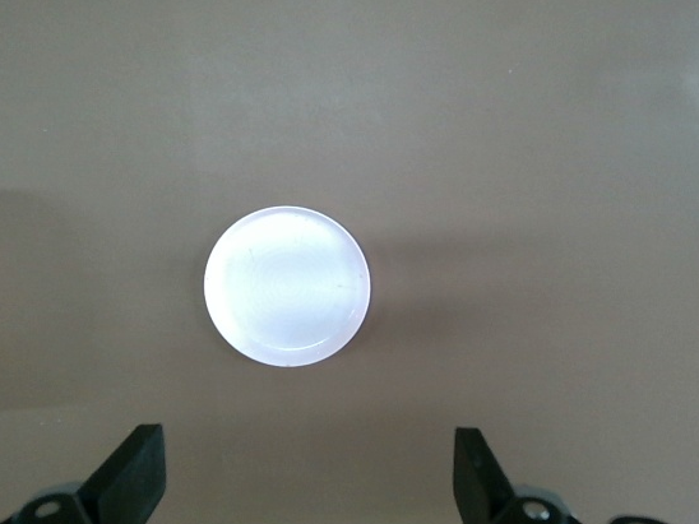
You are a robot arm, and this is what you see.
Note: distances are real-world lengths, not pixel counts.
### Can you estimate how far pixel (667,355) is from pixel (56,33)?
31.1 inches.

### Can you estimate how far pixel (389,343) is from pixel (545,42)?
14.9 inches.

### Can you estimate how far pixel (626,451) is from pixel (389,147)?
19.3 inches.

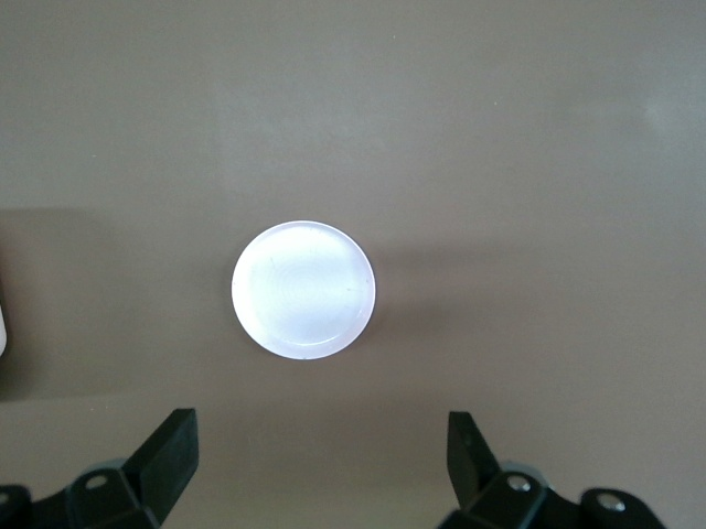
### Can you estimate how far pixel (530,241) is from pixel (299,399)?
15.1 inches.

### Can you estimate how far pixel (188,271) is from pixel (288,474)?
12.9 inches.

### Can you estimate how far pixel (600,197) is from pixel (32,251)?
29.5 inches.

